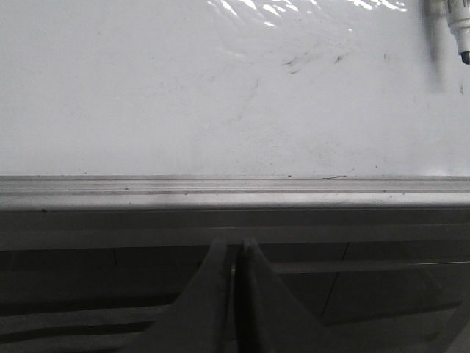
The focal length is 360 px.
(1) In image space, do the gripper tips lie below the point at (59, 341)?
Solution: no
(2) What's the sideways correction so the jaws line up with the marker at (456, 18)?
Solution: right by 0.141 m
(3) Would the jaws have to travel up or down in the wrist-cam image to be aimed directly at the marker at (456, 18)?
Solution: up
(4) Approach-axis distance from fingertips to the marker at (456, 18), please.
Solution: ~0.146 m
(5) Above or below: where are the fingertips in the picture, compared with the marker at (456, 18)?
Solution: below
